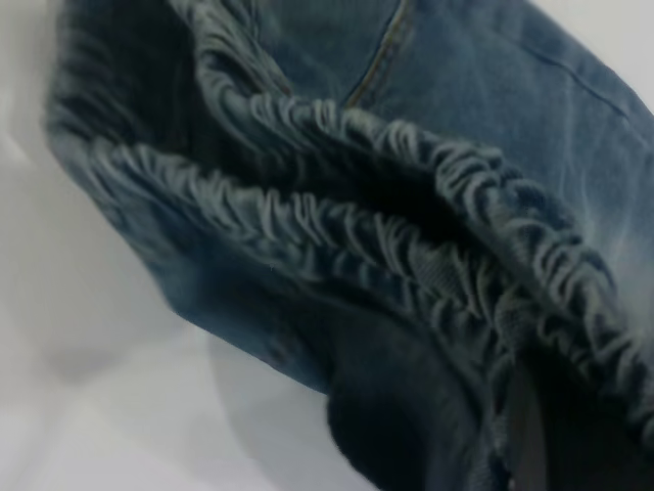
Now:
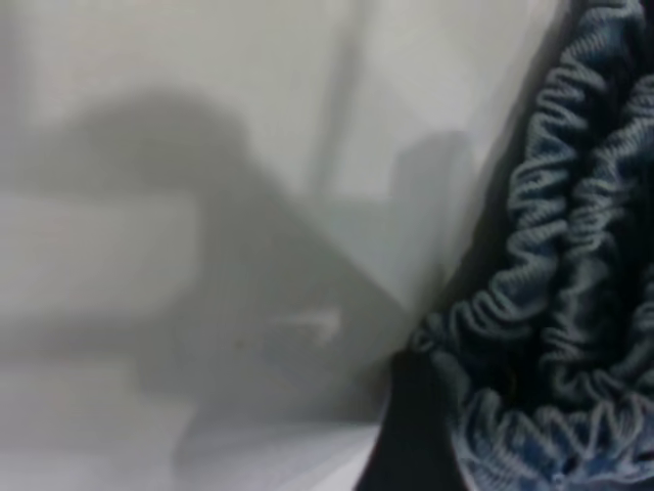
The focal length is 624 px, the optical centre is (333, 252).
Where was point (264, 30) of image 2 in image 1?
out of view
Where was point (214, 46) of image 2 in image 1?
out of view
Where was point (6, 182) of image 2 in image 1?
out of view
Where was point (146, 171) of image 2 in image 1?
out of view
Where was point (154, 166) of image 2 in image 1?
out of view
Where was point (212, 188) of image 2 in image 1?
out of view
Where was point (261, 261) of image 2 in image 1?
out of view
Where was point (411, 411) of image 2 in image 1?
on the gripper
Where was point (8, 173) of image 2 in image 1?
out of view
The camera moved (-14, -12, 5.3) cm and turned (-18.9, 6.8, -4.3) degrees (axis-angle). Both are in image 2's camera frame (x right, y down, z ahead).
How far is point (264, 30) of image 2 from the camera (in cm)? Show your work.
Match in image 1: out of view, so can't triangulate
Depth by eye ≈ 8.6 cm
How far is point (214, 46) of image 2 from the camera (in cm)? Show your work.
Match in image 1: out of view, so can't triangulate
Depth by eye ≈ 8.2 cm
